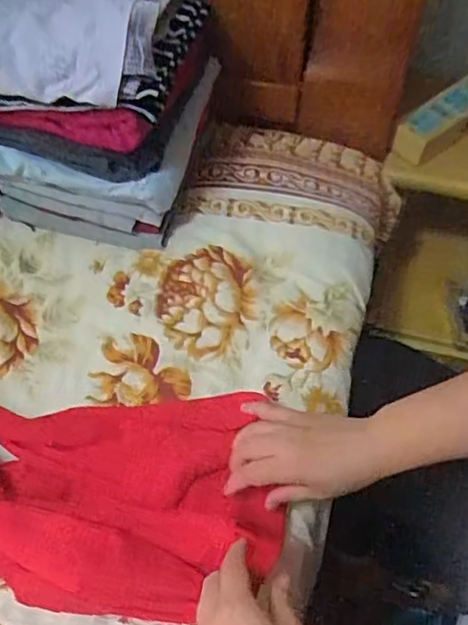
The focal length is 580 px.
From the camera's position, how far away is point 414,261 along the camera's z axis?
3.186 feet

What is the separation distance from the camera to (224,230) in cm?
70.7

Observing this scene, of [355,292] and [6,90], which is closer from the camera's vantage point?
[6,90]

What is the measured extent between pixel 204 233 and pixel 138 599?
42.3 centimetres

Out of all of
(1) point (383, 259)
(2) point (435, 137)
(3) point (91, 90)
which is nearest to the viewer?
(3) point (91, 90)

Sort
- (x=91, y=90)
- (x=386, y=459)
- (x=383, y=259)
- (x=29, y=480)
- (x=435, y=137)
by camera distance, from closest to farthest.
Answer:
1. (x=386, y=459)
2. (x=29, y=480)
3. (x=91, y=90)
4. (x=435, y=137)
5. (x=383, y=259)

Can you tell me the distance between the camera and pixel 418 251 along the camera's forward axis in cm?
96.8

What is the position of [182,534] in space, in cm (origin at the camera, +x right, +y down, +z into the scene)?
(-4.3, 18.6, 46.1)

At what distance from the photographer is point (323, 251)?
0.688 m

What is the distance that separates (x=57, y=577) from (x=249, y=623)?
17.4 cm

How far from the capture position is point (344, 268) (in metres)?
0.680

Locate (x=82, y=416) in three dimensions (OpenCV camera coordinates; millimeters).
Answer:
(-151, 103, 555)

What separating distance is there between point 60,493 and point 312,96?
0.630 m

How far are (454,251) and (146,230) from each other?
19.95 inches

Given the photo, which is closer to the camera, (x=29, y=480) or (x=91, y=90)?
(x=29, y=480)

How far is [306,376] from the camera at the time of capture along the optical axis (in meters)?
0.602

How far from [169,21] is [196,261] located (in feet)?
0.780

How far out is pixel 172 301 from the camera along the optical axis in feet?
2.150

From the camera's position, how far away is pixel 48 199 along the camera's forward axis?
694 millimetres

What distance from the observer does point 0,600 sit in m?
0.456

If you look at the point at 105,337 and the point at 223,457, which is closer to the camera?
the point at 223,457

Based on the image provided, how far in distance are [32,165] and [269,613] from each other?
536 millimetres

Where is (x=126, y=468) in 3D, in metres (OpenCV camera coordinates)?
(-0.103, 0.148, 0.525)
